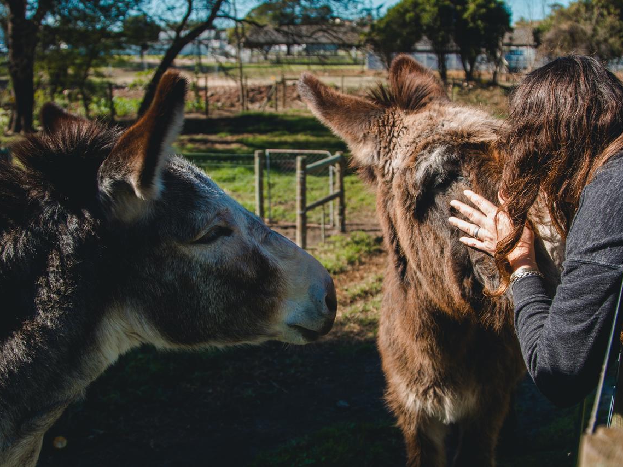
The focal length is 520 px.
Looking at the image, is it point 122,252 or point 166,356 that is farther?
point 166,356

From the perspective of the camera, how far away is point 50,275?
1958 millimetres

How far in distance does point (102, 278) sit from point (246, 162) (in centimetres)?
1318

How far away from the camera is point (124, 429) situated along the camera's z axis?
445 centimetres

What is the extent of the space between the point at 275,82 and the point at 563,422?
25125 mm

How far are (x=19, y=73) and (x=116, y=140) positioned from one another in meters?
17.0

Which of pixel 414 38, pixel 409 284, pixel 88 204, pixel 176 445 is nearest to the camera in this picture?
pixel 88 204

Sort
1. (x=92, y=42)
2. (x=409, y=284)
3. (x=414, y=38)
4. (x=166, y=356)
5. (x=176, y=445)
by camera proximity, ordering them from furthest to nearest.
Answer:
(x=414, y=38), (x=92, y=42), (x=166, y=356), (x=176, y=445), (x=409, y=284)

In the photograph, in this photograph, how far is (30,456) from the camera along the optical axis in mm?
2108

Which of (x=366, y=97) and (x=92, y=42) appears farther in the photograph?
(x=92, y=42)

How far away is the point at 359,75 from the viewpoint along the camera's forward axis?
31.5m

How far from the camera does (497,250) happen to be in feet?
6.34

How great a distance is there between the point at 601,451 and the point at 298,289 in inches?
60.4

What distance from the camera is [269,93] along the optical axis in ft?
90.5

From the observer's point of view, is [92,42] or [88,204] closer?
[88,204]

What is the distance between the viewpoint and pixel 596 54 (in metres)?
2.17

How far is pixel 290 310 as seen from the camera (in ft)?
7.40

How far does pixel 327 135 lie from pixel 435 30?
28.9 feet

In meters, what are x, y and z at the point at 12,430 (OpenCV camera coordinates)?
(-1.08, 0.71, 1.92)

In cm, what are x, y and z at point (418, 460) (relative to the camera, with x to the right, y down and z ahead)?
(69, 146, 335)

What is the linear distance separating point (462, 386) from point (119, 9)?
17.4 m

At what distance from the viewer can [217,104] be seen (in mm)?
27209

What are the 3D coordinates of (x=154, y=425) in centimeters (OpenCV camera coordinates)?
(-135, 165, 453)
